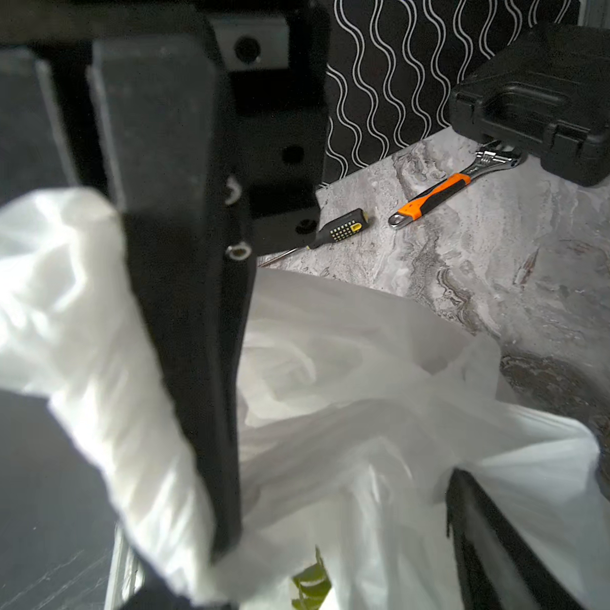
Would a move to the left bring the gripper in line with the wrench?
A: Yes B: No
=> B
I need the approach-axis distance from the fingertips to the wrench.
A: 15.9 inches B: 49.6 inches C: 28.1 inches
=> A
